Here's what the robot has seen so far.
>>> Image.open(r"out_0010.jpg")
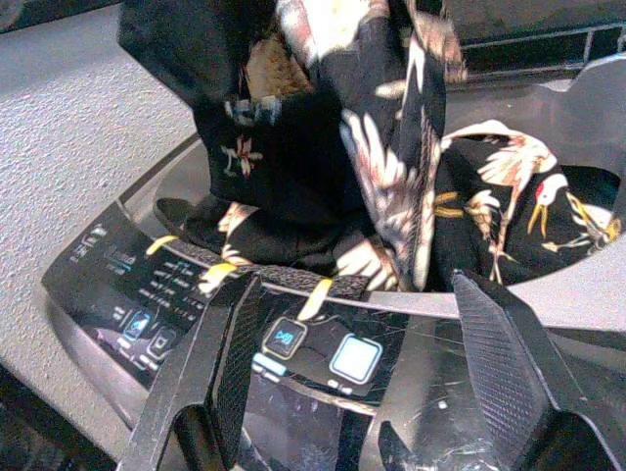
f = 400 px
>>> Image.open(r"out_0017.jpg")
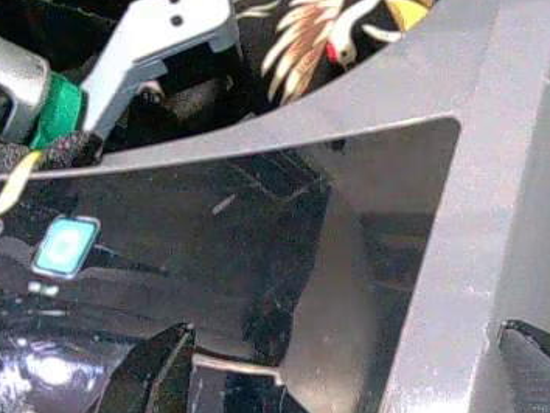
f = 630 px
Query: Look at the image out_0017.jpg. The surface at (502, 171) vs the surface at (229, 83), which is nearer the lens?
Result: the surface at (502, 171)
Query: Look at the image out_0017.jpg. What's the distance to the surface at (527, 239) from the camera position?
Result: ~124 mm
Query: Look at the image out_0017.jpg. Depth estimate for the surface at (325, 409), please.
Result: ~118 mm
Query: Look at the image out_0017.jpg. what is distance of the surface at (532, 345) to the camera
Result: ~96 mm
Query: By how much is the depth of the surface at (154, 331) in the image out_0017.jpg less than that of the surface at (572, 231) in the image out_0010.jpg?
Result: 136 mm
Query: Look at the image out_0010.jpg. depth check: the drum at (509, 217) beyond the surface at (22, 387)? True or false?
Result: false
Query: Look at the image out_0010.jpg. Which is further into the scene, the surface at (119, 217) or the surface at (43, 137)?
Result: the surface at (43, 137)
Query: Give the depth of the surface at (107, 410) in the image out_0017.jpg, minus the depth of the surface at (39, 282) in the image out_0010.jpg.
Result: -297 mm
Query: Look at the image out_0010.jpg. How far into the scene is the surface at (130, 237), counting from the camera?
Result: ~346 mm
